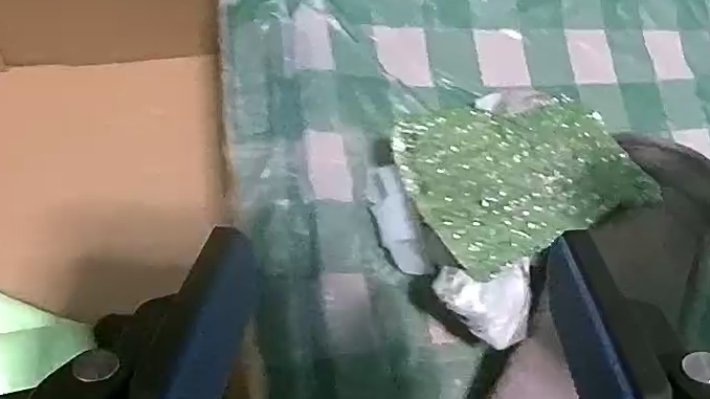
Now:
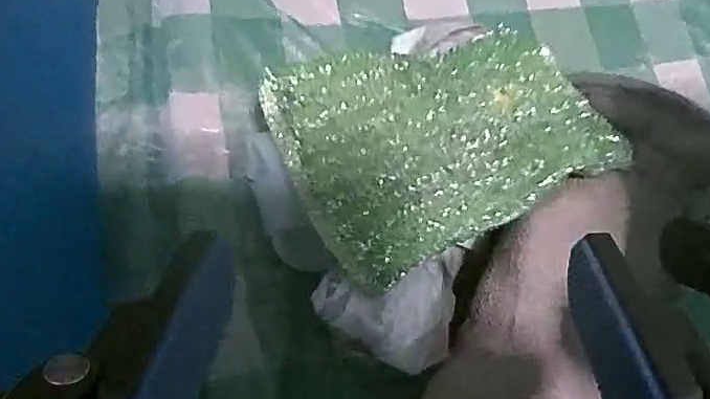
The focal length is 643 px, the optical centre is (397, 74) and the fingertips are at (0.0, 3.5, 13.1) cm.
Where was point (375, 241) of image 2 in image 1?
[482, 244]
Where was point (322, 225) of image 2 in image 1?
[441, 232]
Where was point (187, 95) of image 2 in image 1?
[320, 134]
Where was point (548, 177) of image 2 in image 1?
[602, 206]
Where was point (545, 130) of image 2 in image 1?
[598, 173]
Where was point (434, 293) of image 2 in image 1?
[518, 287]
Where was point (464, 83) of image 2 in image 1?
[539, 136]
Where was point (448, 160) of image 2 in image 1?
[531, 190]
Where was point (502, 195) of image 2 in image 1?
[569, 217]
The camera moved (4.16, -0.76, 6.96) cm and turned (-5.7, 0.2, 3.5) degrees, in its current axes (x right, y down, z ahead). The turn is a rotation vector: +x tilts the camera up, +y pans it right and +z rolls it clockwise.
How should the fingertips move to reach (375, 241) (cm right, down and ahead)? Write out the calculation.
Match in image 1: (482, 244)
Lens distortion: small
Corrected for the turn = (482, 244) rotated by (5.7, -0.2, -3.5) degrees = (486, 172)
Disparity in x = 486 - 375 = 111 px
Pixels from centre = 486 - 397 = 89 px
Depth = (focal length · move right - pixels from centre · move ahead) / disparity = (643 · 4.16 - 89 · 6.96) / 111 = (2674.88 - 619.44) / 111 = 2055.44 / 111 = 18.5 cm
Right of the camera = (x - centre x) · depth / focal length = (375 - 397) · 18.5 / 643 = -0.6 cm
Down from the camera = (y - centre y) · depth / focal length = (241 - 74) · 18.5 / 643 = 4.8 cm
Offset = (right, down, depth) - fingertips = (-0.6, 4.8, 18.5) - (0.0, 3.5, 13.1) = (-0.6, 1.3, 5.4) cm
Between the fingers? no
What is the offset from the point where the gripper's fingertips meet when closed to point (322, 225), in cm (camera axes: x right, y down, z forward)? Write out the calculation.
Match in image 1: (441, 232)
Lens distortion: small
Corrected for the turn = (441, 232) rotated by (5.7, -0.2, -3.5) degrees = (445, 163)
Disparity in x = 445 - 322 = 123 px
Pixels from centre = 445 - 397 = 48 px
Depth = (focal length · move right - pixels from centre · move ahead) / disparity = (643 · 4.16 - 48 · 6.96) / 123 = (2674.88 - 334.08) / 123 = 2340.8 / 123 = 19.0 cm
Right of the camera ≈ -2.3 cm
Down from the camera ≈ 4.6 cm
Offset = (right, down, depth) - fingertips = (-2.3, 4.6, 19.0) - (0.0, 3.5, 13.1) = (-2.3, 1.1, 5.9) cm
Between the fingers? no
